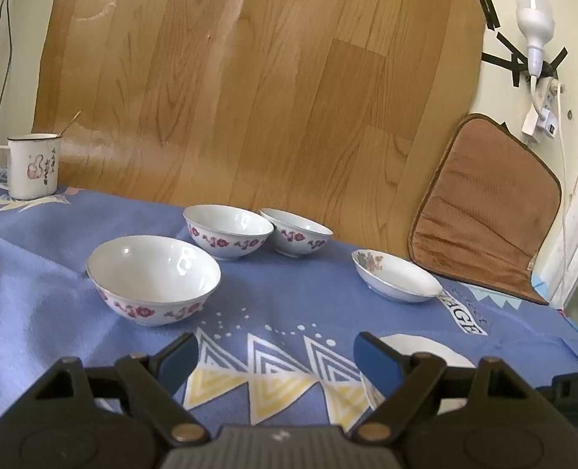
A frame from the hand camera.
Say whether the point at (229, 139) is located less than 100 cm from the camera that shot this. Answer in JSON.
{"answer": true}

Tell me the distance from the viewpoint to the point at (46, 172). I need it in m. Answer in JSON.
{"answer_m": 0.337}

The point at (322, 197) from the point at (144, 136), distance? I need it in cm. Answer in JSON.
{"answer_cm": 31.2}

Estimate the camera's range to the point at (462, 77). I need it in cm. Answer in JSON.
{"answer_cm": 44.6}

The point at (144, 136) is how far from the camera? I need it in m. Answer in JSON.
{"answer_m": 0.460}

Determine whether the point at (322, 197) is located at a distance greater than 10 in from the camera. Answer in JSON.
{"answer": true}

